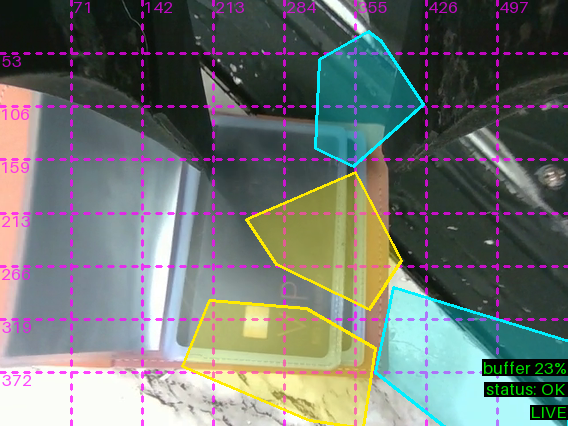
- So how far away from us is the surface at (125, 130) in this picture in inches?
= 6.0
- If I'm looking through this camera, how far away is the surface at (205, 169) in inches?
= 5.6
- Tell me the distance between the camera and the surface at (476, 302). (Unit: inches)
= 6.4
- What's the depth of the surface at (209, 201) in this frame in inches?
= 5.9
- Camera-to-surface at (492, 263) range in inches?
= 6.6
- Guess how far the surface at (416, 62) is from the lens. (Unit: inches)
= 4.5
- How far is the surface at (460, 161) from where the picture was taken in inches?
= 6.9
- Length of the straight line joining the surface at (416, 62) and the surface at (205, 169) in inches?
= 3.2
